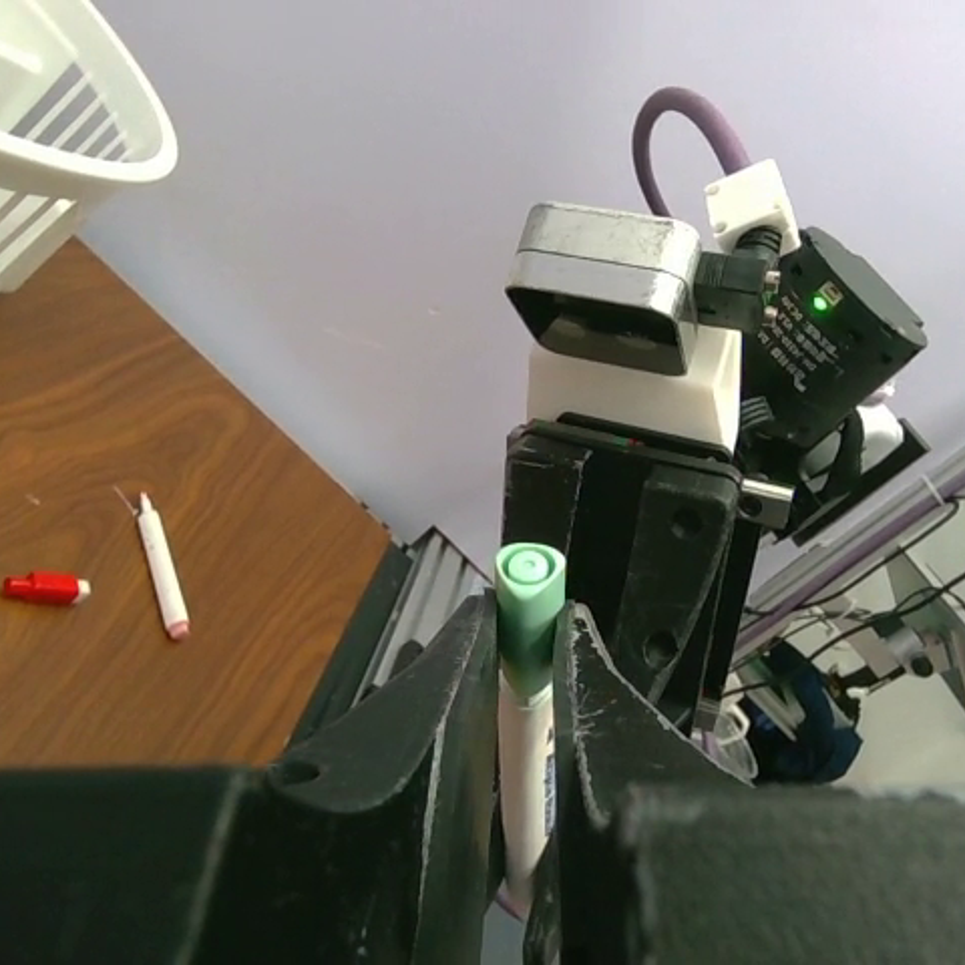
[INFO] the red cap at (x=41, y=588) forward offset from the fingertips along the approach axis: 15 cm
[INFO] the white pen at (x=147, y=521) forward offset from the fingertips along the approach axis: 24 cm
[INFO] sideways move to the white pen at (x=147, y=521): 27 cm to the left
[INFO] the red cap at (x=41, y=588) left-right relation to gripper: Left
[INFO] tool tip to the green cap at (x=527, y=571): 2 cm
